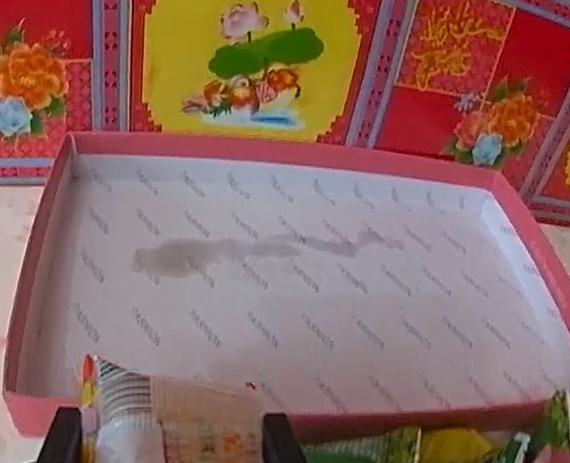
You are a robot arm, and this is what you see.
point 183,413 vs point 445,396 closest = point 183,413
Euclidean distance point 168,127 to point 191,431 = 225mm
distance from camera to point 65,429 = 94mm
line length point 438,150 to point 183,413 = 282mm
est. distance point 125,160 to point 65,429 = 224mm
